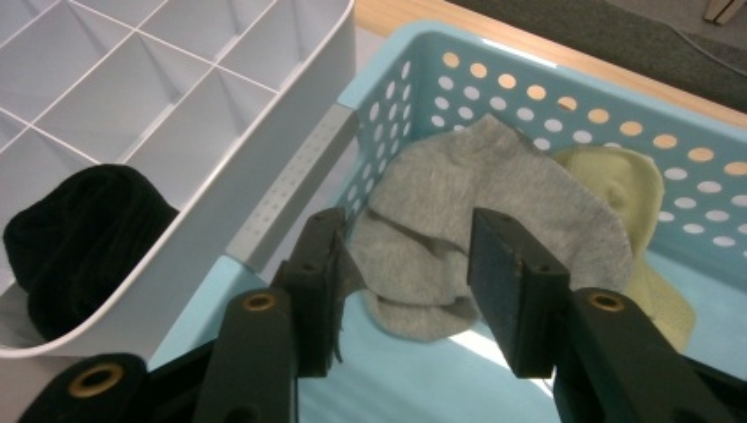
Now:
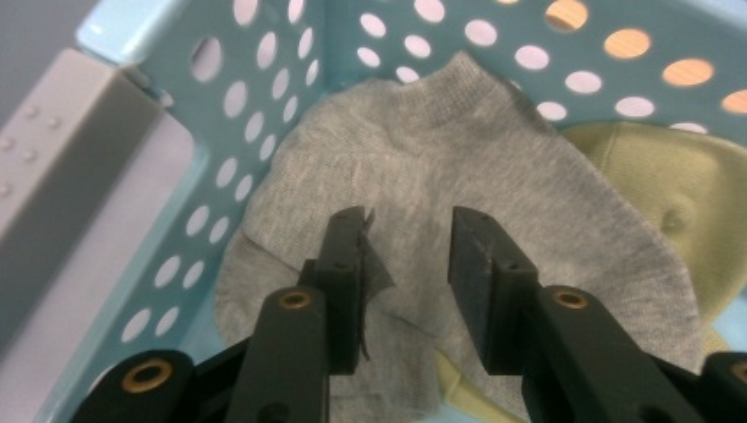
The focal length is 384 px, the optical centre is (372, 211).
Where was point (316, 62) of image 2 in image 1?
[409, 123]
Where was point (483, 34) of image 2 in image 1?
[499, 104]
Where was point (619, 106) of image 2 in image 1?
[575, 137]
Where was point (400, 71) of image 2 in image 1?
[456, 127]
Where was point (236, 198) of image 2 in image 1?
[366, 190]
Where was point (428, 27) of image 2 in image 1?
[471, 102]
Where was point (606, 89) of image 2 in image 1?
[565, 128]
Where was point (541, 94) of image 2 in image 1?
[533, 133]
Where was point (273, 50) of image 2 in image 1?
[394, 113]
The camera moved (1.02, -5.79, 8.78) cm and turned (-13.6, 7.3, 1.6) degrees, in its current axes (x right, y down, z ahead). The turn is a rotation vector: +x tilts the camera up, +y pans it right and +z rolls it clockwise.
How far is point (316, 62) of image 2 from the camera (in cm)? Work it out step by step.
In image 1: (409, 123)
Lens distortion: small
With the camera's turn undone = (409, 123) rotated by (13.6, -7.3, -1.6) degrees = (357, 20)
Disparity in y = 20 - 62 = -42 px
Pixels from centre = 20 - 211 = -191 px
Depth = (focal length · move down - pixels from centre · move ahead) / disparity = (384 · (-5.79) - (-191) · 8.78) / (-42) = (-2223.36 - (-1676.98)) / (-42) = -546.38 / (-42) = 13.0 cm
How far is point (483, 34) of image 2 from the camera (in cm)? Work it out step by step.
In image 1: (499, 104)
Lens distortion: small
With the camera's turn undone = (499, 104) rotated by (13.6, -7.3, -1.6) degrees = (452, -1)
Disparity in y = -1 - 34 = -35 px
Pixels from centre = -1 - 211 = -212 px
Depth = (focal length · move down - pixels from centre · move ahead) / disparity = (384 · (-5.79) - (-212) · 8.78) / (-35) = (-2223.36 - (-1861.36)) / (-35) = -362 / (-35) = 10.3 cm
